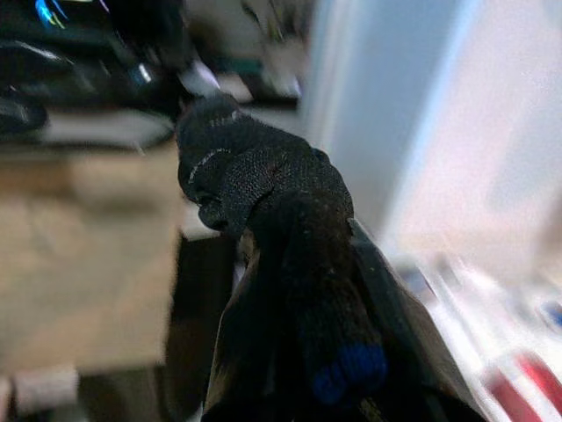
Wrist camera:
farthest of the black knitted garment at (263, 188) and the point at (45, 241) = point at (45, 241)
sensor-to-point at (516, 263) distance (cm) = 32.3
depth excess of the point at (338, 98) over the point at (512, 79) (cm) = 10.3
which nearer the point at (490, 16) or the point at (105, 232) = point at (490, 16)
